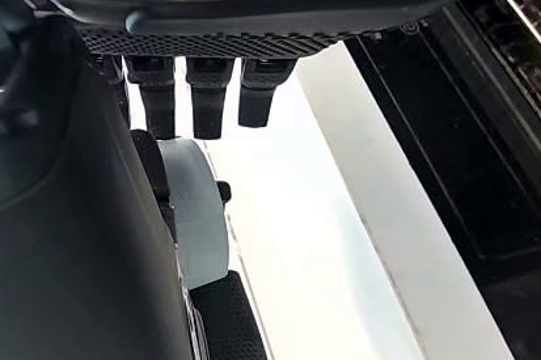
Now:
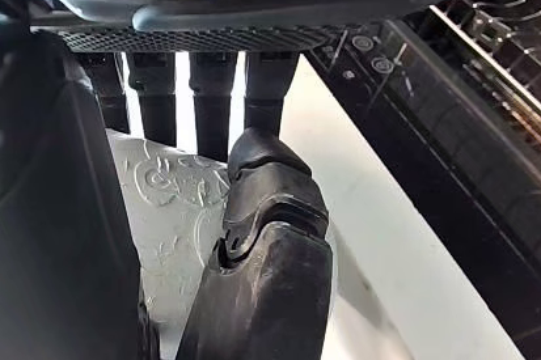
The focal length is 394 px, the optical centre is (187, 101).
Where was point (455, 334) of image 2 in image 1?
[427, 252]
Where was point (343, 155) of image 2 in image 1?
[363, 120]
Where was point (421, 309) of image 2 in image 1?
[406, 234]
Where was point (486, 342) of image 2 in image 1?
[449, 258]
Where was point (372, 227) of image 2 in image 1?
[379, 176]
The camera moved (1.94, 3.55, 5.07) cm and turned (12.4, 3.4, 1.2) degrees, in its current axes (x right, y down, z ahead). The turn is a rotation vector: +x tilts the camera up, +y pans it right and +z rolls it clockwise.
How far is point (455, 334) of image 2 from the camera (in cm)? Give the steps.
Match in image 1: (427, 252)
Lens distortion: small
Without the rotation = (427, 252) rotated by (-12.4, -3.4, -1.2) degrees = (425, 347)
Disparity in x = 425 - 455 = -30 px
Pixels from centre = 425 - 187 = 238 px
Depth = (focal length × move right - pixels from centre × move ahead) / disparity = (394 × 1.94 - 238 × 5.07) / (-30) = (764.36 - 1206.66) / (-30) = -442.3 / (-30) = 14.7 cm
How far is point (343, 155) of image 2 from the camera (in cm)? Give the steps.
Match in image 1: (363, 120)
Lens distortion: small
Without the rotation = (363, 120) rotated by (-12.4, -3.4, -1.2) degrees = (342, 203)
Disparity in y = 203 - 155 = 48 px
Pixels from centre = 203 - 101 = 102 px
Depth = (focal length × move down - pixels from centre × move ahead) / disparity = (394 × 3.55 - 102 × 5.07) / 48 = (1398.7 - 517.14) / 48 = 881.56 / 48 = 18.4 cm
